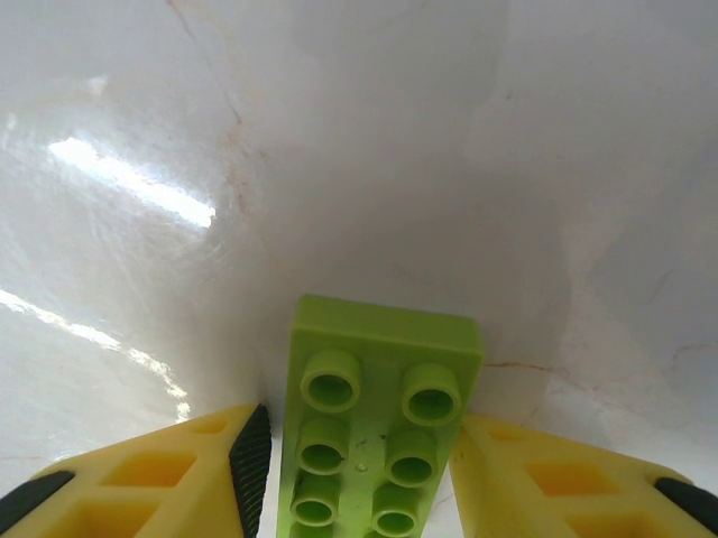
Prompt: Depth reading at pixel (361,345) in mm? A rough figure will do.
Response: 71 mm

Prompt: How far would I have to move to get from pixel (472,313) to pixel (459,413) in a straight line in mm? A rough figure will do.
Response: 18 mm

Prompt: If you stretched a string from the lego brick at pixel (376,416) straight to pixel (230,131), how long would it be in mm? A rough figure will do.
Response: 53 mm

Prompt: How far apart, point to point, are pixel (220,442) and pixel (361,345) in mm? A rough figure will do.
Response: 29 mm

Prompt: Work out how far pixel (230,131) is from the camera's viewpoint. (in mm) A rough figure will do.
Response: 65 mm

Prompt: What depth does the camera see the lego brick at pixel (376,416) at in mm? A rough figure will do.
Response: 79 mm

